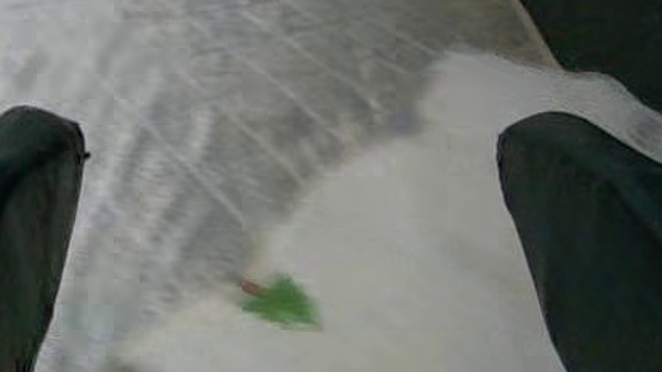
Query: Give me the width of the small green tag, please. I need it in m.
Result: Approx. 0.038m.
